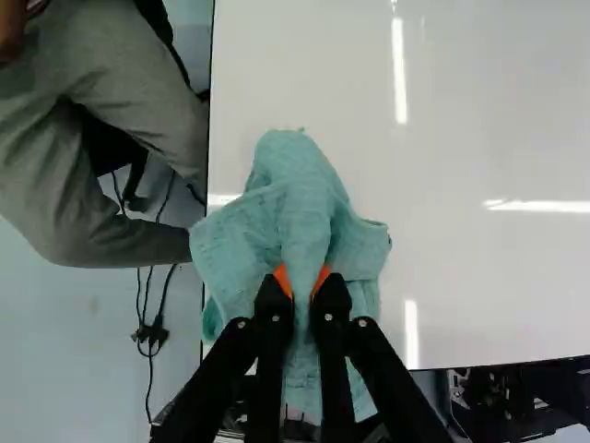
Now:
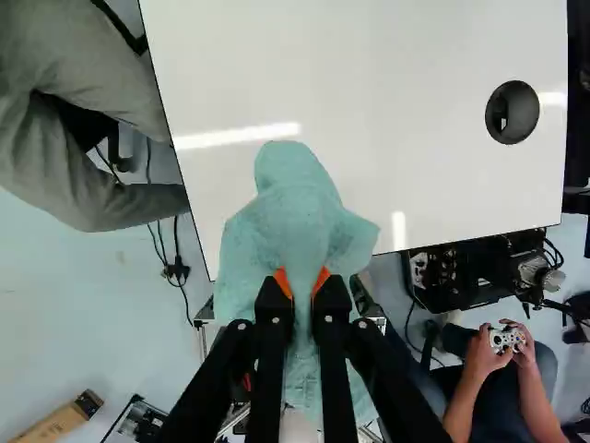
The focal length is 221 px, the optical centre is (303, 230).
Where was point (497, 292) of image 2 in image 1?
[557, 419]
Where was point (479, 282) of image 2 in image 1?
[535, 404]
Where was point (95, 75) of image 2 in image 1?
[137, 91]
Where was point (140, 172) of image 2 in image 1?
[151, 213]
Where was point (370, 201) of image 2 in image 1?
[489, 272]
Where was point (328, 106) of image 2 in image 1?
[431, 133]
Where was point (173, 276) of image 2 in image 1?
[146, 341]
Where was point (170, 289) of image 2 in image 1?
[137, 358]
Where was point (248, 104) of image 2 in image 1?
[324, 115]
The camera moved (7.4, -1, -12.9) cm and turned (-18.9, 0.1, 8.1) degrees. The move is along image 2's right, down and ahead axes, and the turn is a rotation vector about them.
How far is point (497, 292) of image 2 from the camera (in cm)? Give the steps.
In image 1: (557, 419)
Lens distortion: too large to triangulate
Depth ≈ 106.0 cm
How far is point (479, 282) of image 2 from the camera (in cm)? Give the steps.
In image 1: (535, 404)
Lens distortion: too large to triangulate
Depth ≈ 104.2 cm
